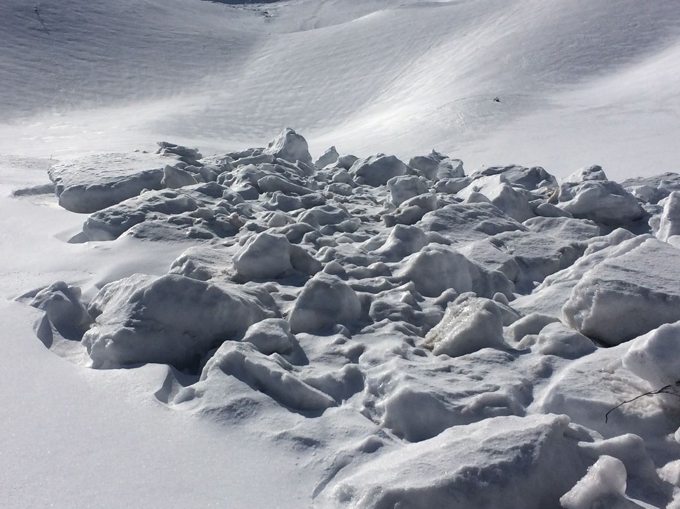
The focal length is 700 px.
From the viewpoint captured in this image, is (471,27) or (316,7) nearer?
(471,27)

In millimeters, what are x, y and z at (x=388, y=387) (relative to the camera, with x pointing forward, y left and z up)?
(2066, -141, -390)

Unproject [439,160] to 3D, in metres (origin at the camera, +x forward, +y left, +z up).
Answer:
(6.89, -0.96, 0.90)

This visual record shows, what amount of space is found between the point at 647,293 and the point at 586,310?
0.64 ft

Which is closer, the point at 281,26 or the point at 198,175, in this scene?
the point at 198,175

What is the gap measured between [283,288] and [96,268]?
0.88 m

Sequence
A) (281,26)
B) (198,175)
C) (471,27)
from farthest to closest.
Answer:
(281,26)
(471,27)
(198,175)

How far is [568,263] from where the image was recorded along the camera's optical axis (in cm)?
340

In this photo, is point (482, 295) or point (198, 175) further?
point (198, 175)

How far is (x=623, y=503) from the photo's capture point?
1.41 m

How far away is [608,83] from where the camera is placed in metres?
13.4

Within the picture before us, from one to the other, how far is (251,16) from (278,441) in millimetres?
28305

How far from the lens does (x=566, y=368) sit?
2.14 meters

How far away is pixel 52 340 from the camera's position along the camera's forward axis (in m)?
2.30

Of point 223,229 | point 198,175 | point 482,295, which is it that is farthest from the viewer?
point 198,175

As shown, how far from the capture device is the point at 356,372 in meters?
2.18

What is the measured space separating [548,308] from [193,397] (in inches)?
56.6

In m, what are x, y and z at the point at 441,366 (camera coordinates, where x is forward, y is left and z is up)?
(2.20, -0.31, -0.35)

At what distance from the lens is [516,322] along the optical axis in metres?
2.50

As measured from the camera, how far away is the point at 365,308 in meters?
2.76

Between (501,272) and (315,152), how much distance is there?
9.15 metres

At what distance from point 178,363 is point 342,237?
66.6 inches

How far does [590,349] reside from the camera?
2287mm
